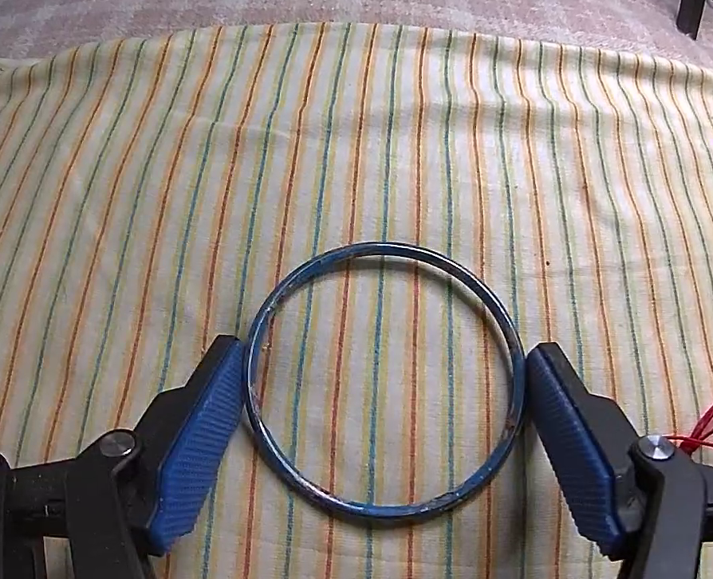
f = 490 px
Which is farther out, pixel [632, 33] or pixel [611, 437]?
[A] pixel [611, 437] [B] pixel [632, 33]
[B] pixel [632, 33]
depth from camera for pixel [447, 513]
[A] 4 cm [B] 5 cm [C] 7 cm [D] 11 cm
[D] 11 cm
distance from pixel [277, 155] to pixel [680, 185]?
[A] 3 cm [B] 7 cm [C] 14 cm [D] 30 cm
[C] 14 cm
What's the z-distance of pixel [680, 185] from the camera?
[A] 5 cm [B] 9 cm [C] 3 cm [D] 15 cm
[D] 15 cm
